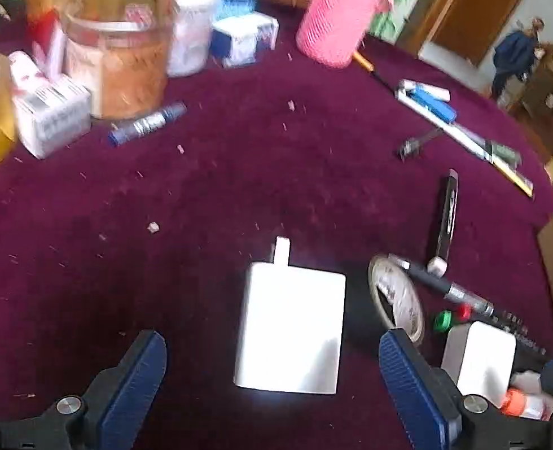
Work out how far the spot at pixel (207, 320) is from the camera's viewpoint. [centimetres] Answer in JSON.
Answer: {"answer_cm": 17.1}
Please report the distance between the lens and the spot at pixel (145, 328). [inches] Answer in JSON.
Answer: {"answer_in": 6.2}
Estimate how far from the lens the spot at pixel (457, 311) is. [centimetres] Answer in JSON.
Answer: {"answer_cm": 22.0}
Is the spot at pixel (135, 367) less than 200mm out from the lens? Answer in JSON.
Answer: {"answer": true}
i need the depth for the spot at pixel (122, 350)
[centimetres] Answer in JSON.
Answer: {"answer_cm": 14.7}
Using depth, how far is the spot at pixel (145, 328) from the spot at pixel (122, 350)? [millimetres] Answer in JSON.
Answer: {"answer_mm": 17}
